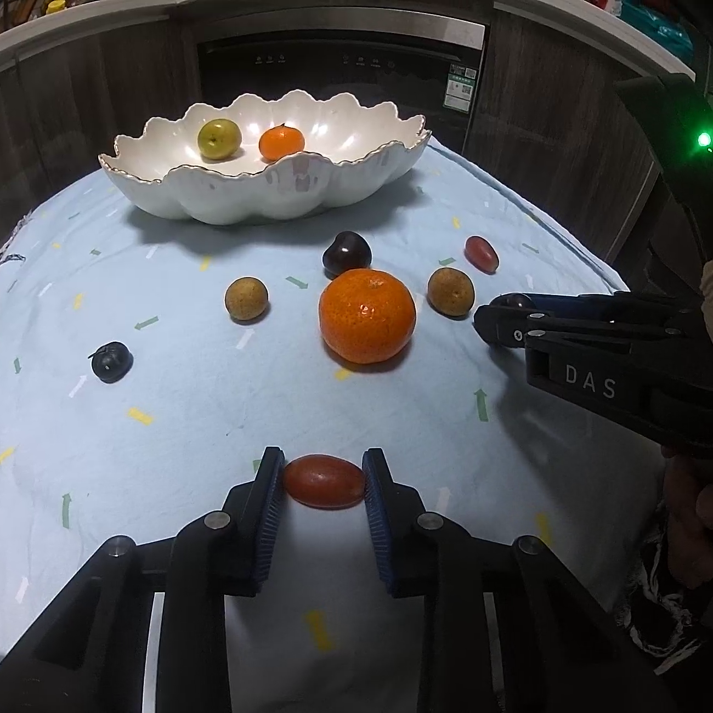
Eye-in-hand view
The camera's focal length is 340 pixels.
The true width of the orange fruit near [365, 310] is 4 centimetres.
Of the orange fruit near [365, 310] and the red oblong fruit near [319, 481], nearest the camera position is the red oblong fruit.
The soft cloth near [51, 461] lies at roughly 12 centimetres from the camera.
The soft cloth near [51, 461] lies at a distance from the orange fruit near [365, 310] of about 16 centimetres.
